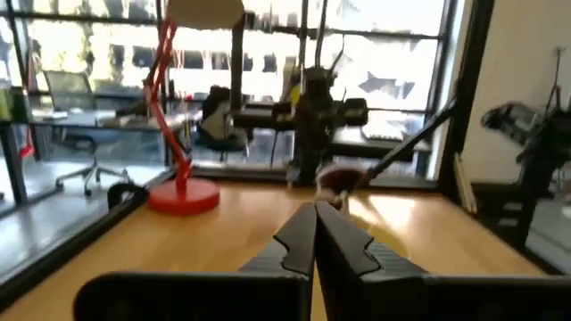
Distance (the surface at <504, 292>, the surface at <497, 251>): 62.6 cm
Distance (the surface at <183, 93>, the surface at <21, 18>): 178.7 cm
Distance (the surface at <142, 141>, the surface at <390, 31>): 298.5 cm
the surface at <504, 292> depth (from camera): 3.4 cm
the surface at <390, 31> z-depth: 307.4 cm
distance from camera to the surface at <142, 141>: 325.9 cm
